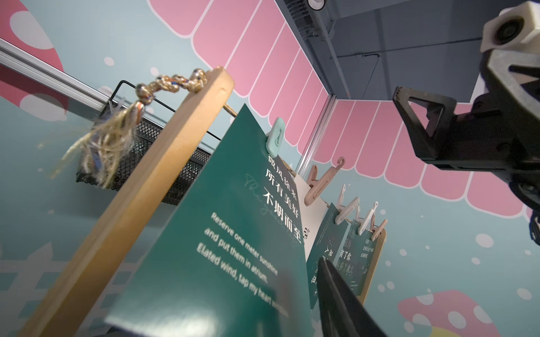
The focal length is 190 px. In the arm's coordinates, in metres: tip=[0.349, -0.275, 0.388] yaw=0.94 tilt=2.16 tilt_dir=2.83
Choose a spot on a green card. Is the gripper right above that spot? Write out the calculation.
Green card: pixel (220, 280)
Spot straight below the gripper: (266, 285)
Offset right in the picture ≈ -0.020 m
Offset up in the picture ≈ -0.021 m (measured in the arm's xy plane; from this camera angle, the point appears above the landing spot)
Picture right, in the arm's axes = (cos(yaw), sin(yaw)) = (cos(0.94), sin(0.94)) = (0.590, 0.808)
Picture up, in the arm's axes = (-sin(yaw), cos(yaw)) = (-0.808, 0.590)
Move = offset right · picture right + offset up · picture up = -0.020 · (0.590, 0.808) + (-0.021) · (-0.808, 0.590) = (0.005, -0.029) m
Target = tip + move = (0.349, -0.275) + (0.005, -0.029) = (0.354, -0.304) m
Length of the move = √(0.005² + (-0.029)²) = 0.029 m
Lined up (within 0.02 m)? 0.029 ≥ 0.02, so no
